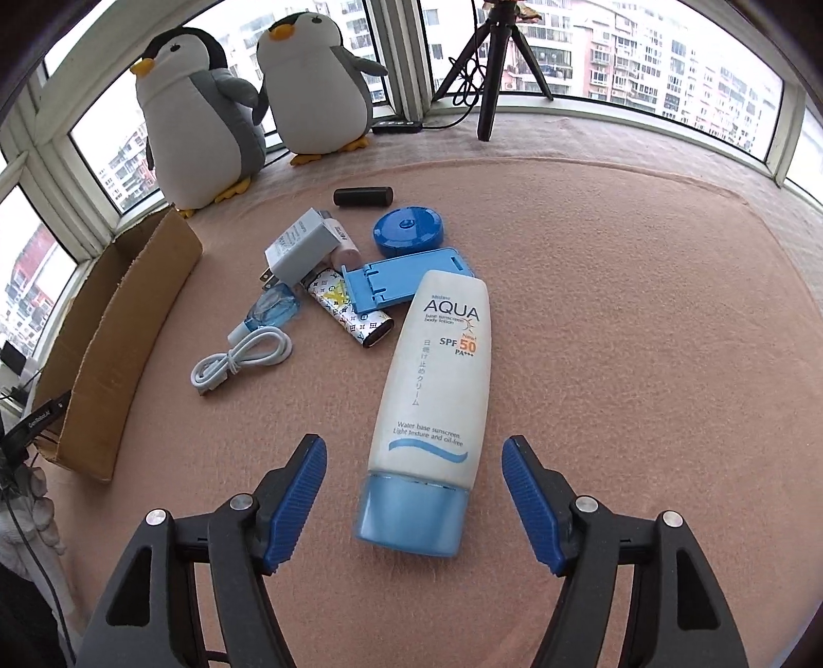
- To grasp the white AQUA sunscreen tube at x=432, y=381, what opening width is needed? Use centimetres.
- Approximately 4.6 centimetres.
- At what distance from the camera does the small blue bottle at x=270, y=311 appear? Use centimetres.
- 19.0 centimetres or so.
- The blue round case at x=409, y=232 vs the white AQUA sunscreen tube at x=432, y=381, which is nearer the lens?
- I'd say the white AQUA sunscreen tube.
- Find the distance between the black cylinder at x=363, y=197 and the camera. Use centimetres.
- I'd estimate 24.4 centimetres.
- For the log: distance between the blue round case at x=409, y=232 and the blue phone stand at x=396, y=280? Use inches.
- About 1.8 inches apart.
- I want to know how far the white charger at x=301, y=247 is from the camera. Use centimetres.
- It's about 18.6 centimetres away.
